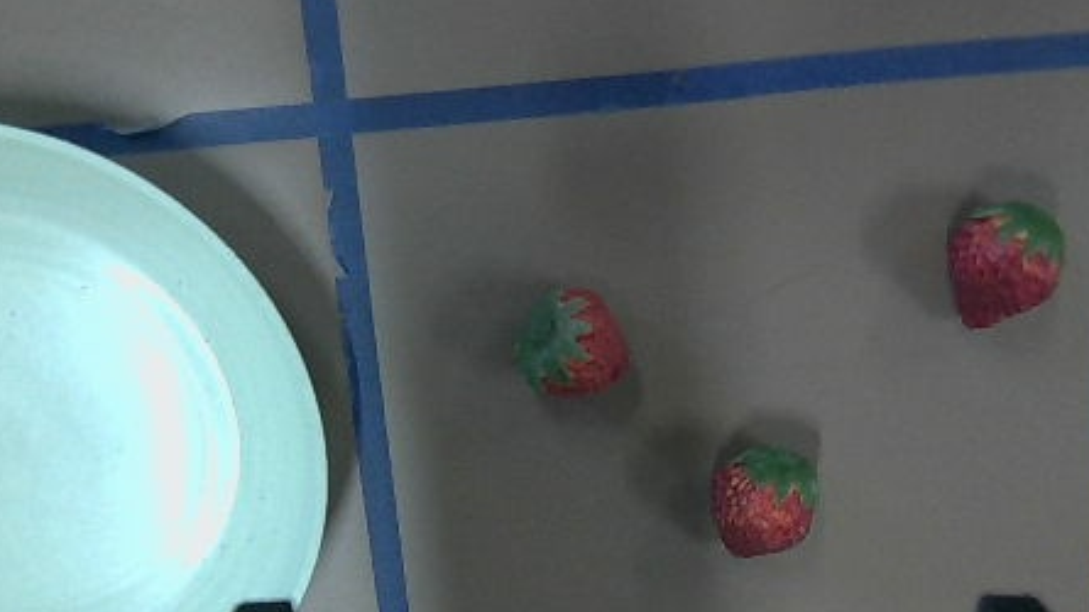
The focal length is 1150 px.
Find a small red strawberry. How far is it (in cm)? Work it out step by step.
Location: (1007, 250)
Opposite edges: (995, 207), (1019, 312)
Apparent size = √((1019 - 995)² + (312 - 207)²) = 108 px
True size ≈ 3.1 cm
Distance from the camera = focal length × true size / apparent size = 1150 × 3.1 / 108 = 33.0 cm
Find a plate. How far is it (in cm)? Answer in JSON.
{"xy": [37, 436], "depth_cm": 34.0}
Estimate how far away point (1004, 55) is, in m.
0.331
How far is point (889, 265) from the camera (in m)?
0.348
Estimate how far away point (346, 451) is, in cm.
35.4
